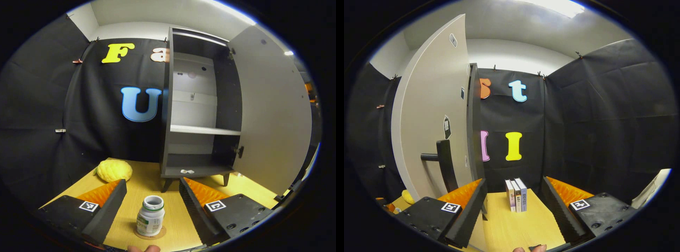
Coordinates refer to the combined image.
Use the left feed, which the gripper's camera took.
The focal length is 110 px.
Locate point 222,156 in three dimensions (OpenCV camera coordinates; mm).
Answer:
(326, 197, 584)

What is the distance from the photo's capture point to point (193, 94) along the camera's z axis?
708 millimetres

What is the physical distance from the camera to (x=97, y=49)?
68.8 centimetres

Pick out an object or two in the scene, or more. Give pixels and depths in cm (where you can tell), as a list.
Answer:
- round coaster (160,234)
- cabinet (198,115): 72.5 cm
- tabletop (146,178): 57.3 cm
- yellow knobbly fruit (114,170): 44.4 cm
- bottle (151,215)

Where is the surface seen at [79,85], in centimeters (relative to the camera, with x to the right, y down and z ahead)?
(-74.3, -41.3, 68.0)

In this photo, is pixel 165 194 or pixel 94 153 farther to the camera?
pixel 94 153

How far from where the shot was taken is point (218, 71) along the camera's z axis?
2.217 ft

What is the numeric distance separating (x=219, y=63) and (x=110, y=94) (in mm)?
883

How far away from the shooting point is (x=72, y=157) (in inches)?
26.93

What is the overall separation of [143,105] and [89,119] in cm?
46.5

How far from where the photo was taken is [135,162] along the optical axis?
2.628ft

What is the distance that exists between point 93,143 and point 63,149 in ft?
0.939

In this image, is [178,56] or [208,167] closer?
[208,167]

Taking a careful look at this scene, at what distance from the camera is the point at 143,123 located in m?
0.844

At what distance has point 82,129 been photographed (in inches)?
28.49

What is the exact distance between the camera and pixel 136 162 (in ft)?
2.638

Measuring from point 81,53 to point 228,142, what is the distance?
1.473m
